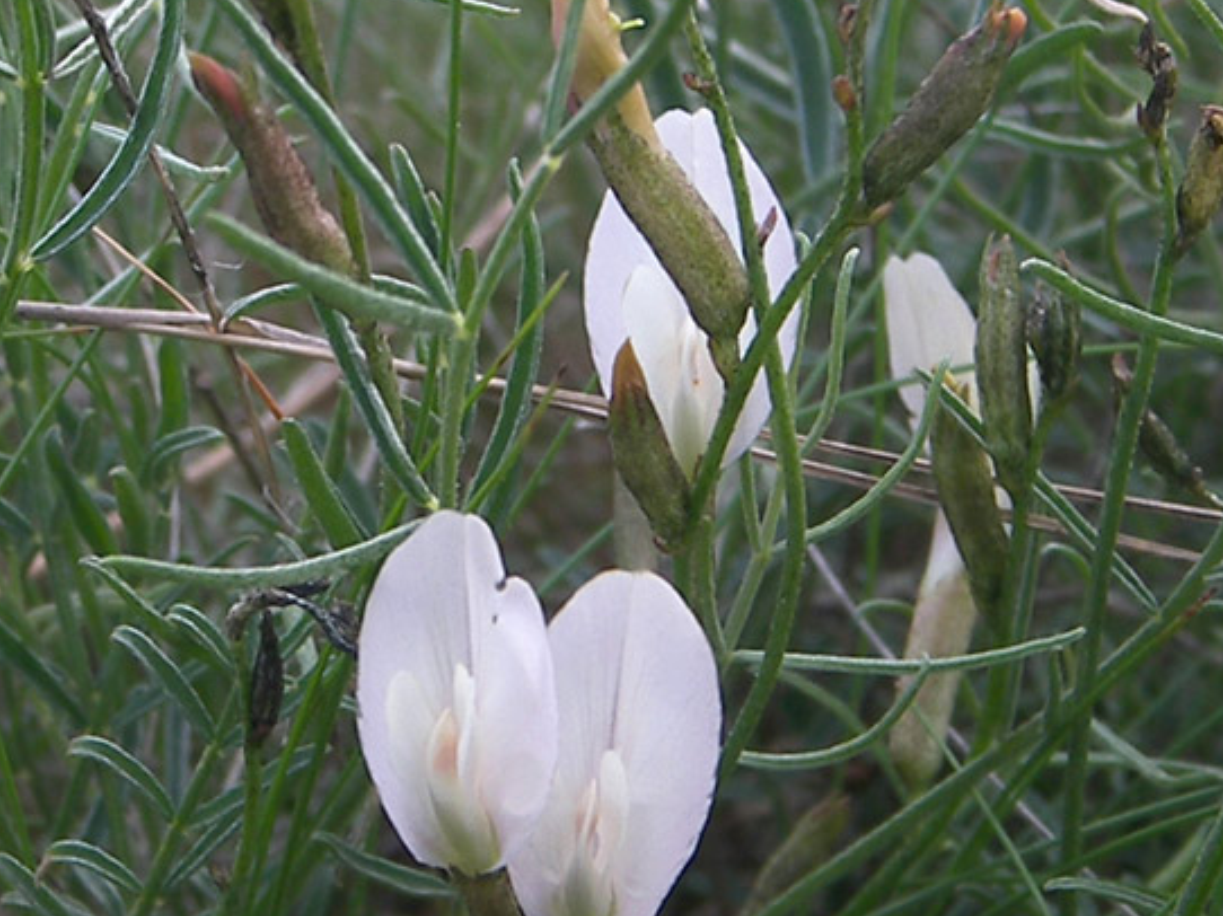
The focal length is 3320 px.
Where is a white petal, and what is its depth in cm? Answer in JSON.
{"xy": [623, 759], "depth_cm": 17.5}
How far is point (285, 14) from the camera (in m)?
0.166
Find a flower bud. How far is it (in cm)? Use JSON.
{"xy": [653, 168], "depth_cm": 17.8}
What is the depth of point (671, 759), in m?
0.174
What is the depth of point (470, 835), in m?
0.173
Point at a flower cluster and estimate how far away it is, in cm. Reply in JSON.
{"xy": [540, 732], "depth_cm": 17.0}
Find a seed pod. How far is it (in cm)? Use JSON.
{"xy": [1002, 364], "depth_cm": 18.7}
